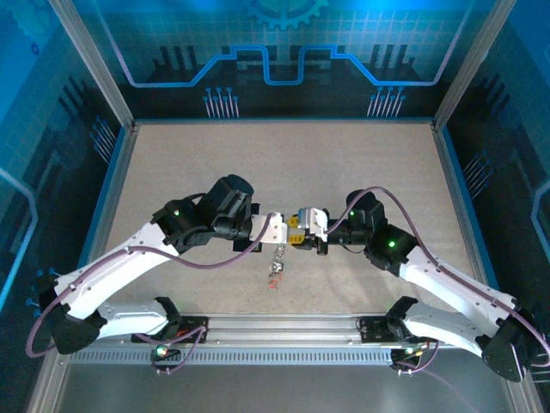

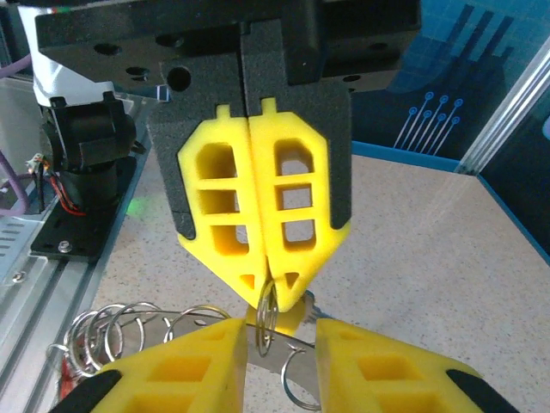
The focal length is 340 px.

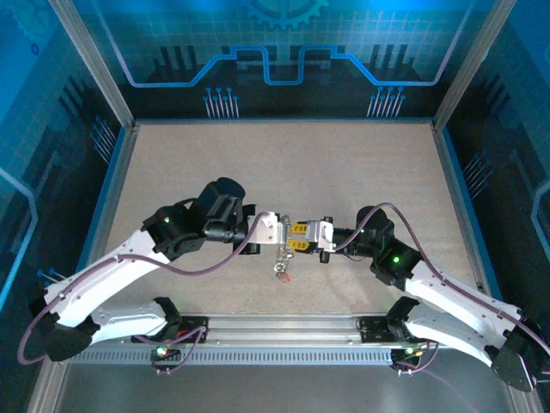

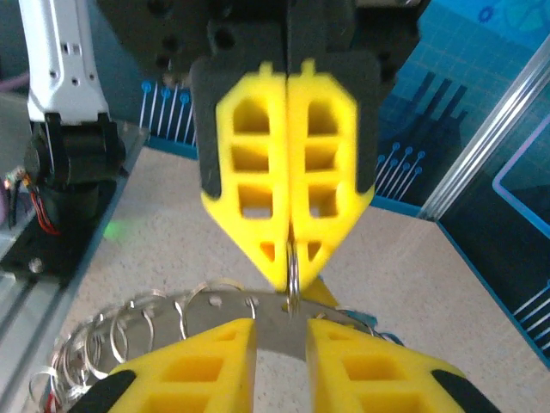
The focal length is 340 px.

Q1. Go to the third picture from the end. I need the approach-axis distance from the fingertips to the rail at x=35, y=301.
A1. 7.4 inches.

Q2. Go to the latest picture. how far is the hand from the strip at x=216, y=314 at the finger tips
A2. 1.0 inches.

